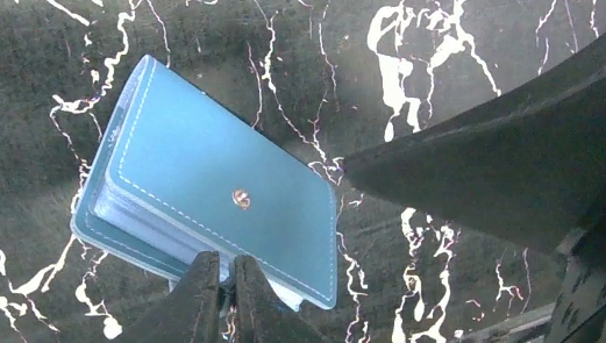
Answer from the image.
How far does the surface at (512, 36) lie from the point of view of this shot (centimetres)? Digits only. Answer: 27.4
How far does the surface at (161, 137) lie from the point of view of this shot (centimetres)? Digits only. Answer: 17.0
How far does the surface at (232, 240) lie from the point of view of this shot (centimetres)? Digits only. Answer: 17.0
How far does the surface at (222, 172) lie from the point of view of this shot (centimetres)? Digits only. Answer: 18.6
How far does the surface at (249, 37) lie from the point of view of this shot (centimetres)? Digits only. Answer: 21.8
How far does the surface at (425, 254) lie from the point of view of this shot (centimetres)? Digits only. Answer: 30.3
